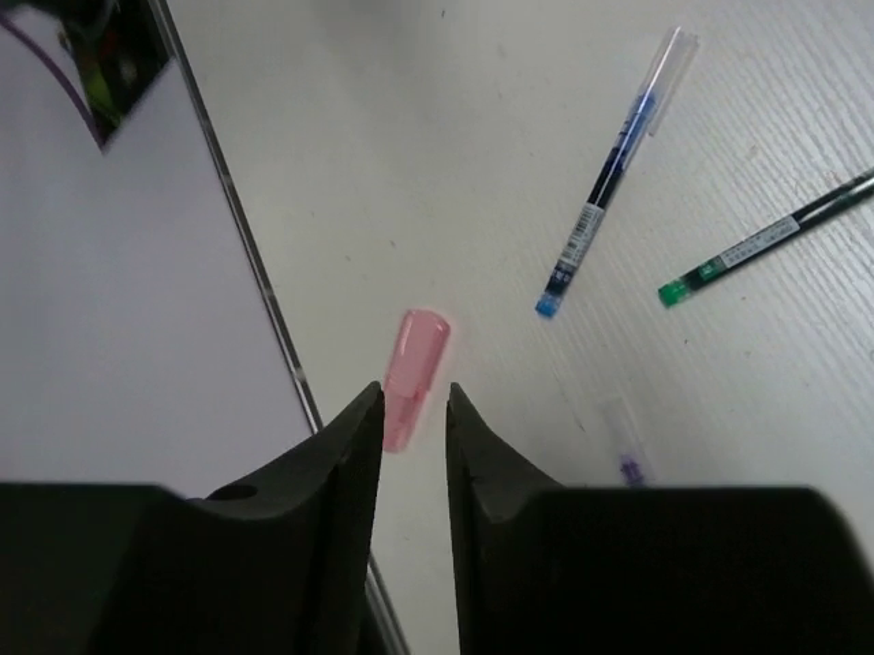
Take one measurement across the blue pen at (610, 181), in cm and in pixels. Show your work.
Physical size ≈ 14.3 cm
Edge pixels: (544, 315), (685, 33)
Apparent size = √((685 − 544)² + (315 − 33)²) = 315 px
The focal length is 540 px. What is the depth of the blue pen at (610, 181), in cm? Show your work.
Depth = focal length × physical size ÷ apparent size = 540 × 14.3 ÷ 315 = 24.5 cm
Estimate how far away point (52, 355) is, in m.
0.53
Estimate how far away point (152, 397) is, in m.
0.44
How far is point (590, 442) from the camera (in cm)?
26.2
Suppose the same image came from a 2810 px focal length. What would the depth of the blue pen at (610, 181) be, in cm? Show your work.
Depth = focal length × physical size ÷ apparent size = 2810 × 14.3 ÷ 315 = 127.6 cm
